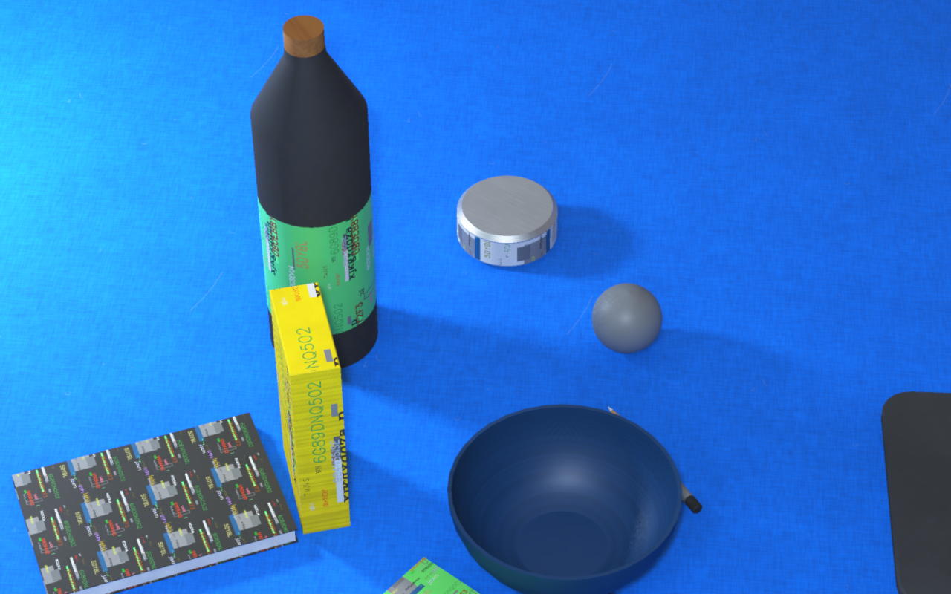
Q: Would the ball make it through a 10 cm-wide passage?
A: yep
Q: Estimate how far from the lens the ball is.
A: The camera is 186 cm from the ball.
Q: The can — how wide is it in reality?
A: 8 cm, roughly.
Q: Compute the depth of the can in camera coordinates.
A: It's 196 cm away.
